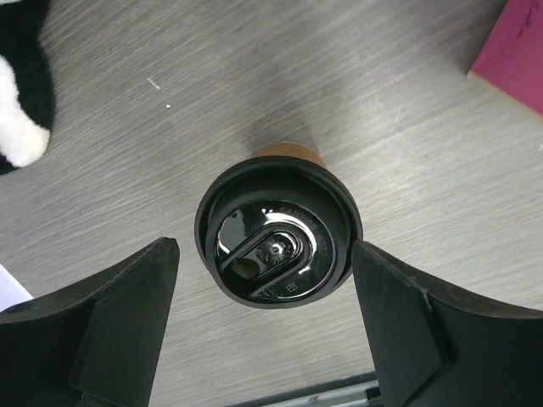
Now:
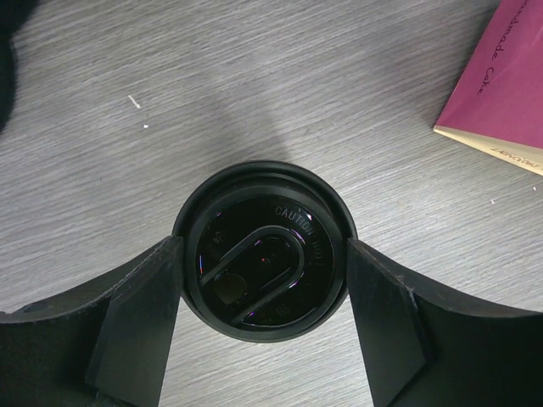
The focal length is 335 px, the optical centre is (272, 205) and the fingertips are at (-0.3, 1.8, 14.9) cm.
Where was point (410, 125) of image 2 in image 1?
[440, 72]
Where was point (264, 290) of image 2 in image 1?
[275, 272]
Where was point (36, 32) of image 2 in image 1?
[55, 28]
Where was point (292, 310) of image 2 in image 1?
[300, 287]
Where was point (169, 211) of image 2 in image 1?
[202, 181]
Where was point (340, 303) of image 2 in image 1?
[345, 279]
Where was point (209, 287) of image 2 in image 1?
[227, 270]
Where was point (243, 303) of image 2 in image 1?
[258, 281]
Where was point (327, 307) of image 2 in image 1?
[332, 284]
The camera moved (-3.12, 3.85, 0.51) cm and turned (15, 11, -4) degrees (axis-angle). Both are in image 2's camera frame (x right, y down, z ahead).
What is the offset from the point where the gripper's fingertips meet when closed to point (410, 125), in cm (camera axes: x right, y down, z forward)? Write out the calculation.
Match in image 1: (440, 72)
Lens distortion: small
Corrected for the turn = (440, 72) rotated by (-15, -11, 4) degrees = (363, 180)
Parallax in y = 180 - 125 = 55 px
Pixels from centre = 180 - 205 = -25 px
Depth = (focal length · move down - pixels from centre · move ahead) / parallax = (335 · 3.85 - (-25) · 0.51) / 55 = (1289.75 - (-12.75)) / 55 = 1302.5 / 55 = 23.7 cm
Right of the camera = (x - centre x) · depth / focal length = (410 - 272) · 23.7 / 335 = 9.8 cm
Down from the camera = (y - centre y) · depth / focal length = (125 - 205) · 23.7 / 335 = -5.7 cm
From the fingertips = (right, down, depth) - fingertips = (9.8, -5.7, 23.7) - (-0.3, 1.8, 14.9) = (10.1, -7.5, 8.8) cm
Between the fingers? no
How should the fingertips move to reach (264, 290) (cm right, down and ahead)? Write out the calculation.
Match in image 1: (275, 272)
Lens distortion: small
Corrected for the turn = (275, 272) rotated by (-15, -11, 4) degrees = (198, 371)
Parallax in y = 371 - 290 = 81 px
Pixels from centre = 371 - 205 = 166 px
Depth = (focal length · move down - pixels from centre · move ahead) / parallax = (335 · 3.85 - 166 · 0.51) / 81 = (1289.75 - 84.66) / 81 = 1205.09 / 81 = 14.9 cm
Right of the camera = (x - centre x) · depth / focal length = (264 - 272) · 14.9 / 335 = -0.4 cm
Down from the camera = (y - centre y) · depth / focal length = (290 - 205) · 14.9 / 335 = 3.8 cm
From the fingertips = (right, down, depth) - fingertips = (-0.4, 3.8, 14.9) - (-0.3, 1.8, 14.9) = (-0.1, 2.0, 0.0) cm
Between the fingers? maybe
